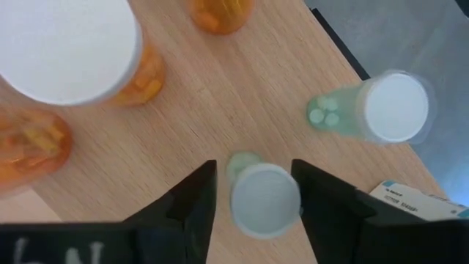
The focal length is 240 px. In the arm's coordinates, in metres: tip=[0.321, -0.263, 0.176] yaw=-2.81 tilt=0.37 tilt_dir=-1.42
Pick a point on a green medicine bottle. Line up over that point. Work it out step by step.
Green medicine bottle: pixel (264, 198)
Spot straight below the gripper: (258, 170)
Error right in the image ≈ -0.002 m
Error up in the image ≈ -0.006 m
Image right, in the arm's axes = (cos(yaw), sin(yaw)) = (cos(-2.81), sin(-2.81)) = (-0.946, -0.326)
Image up, in the arm's axes = (-sin(yaw), cos(yaw)) = (0.326, -0.946)
Move = error right · image right + error up · image up = -0.002 · (-0.946, -0.326) + (-0.006) · (0.326, -0.946) = (0.000, 0.006) m
Target = tip + move = (0.321, -0.263) + (0.000, 0.006) = (0.321, -0.257) m
Distance to move = √(0.000² + 0.006²) = 0.006 m
Lined up before the move (within 0.02 m)? 0.006 < 0.02, so yes
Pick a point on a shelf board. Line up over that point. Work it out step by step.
Shelf board: pixel (220, 110)
Spot straight below the gripper: (258, 170)
Error right in the image ≈ -0.017 m
Error up in the image ≈ 0.031 m
Image right, in the arm's axes = (cos(yaw), sin(yaw)) = (cos(-2.81), sin(-2.81)) = (-0.946, -0.326)
Image up, in the arm's axes = (-sin(yaw), cos(yaw)) = (0.326, -0.946)
Move = error right · image right + error up · image up = -0.017 · (-0.946, -0.326) + 0.031 · (0.326, -0.946) = (0.026, -0.024) m
Target = tip + move = (0.321, -0.263) + (0.026, -0.024) = (0.347, -0.287) m
Distance to move = √(0.026² + (-0.024)²) = 0.035 m
Lined up before the move (within 0.02 m)? 0.035 ≥ 0.02, so no
